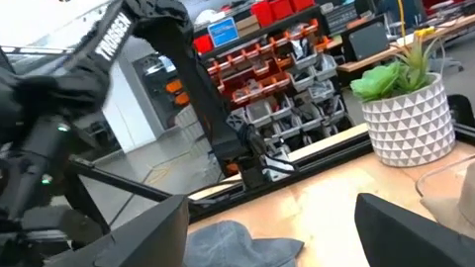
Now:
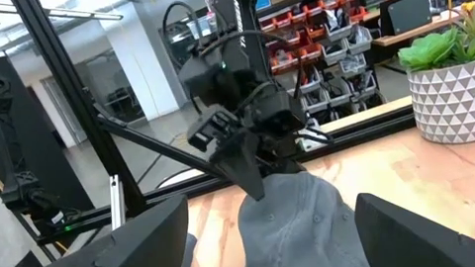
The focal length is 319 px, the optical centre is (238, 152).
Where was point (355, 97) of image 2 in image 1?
[326, 121]
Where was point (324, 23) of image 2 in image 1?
[290, 52]
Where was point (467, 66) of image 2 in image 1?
[410, 96]
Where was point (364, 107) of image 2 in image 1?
[335, 130]
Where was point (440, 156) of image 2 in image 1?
[396, 180]
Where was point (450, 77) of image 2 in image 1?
[397, 106]
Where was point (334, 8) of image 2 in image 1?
[299, 38]
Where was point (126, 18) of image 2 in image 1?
hidden
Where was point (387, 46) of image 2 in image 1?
[351, 72]
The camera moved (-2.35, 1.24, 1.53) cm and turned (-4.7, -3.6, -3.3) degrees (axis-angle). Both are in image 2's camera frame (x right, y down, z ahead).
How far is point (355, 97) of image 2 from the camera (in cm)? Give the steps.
Match in image 1: (326, 121)
Lens distortion: small
Corrected for the turn = (326, 121) rotated by (4.7, 3.6, 3.3) degrees = (352, 99)
Parallax in x = 352 - 355 = -3 px, too small to triangulate
Estimated depth ≈ 211.5 cm
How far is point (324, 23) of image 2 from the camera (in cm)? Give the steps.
Match in image 1: (290, 52)
Lens distortion: small
Corrected for the turn = (290, 52) rotated by (4.7, 3.6, 3.3) degrees = (319, 25)
Parallax in x = 319 - 324 = -5 px, too small to triangulate
Estimated depth ≈ 201.5 cm
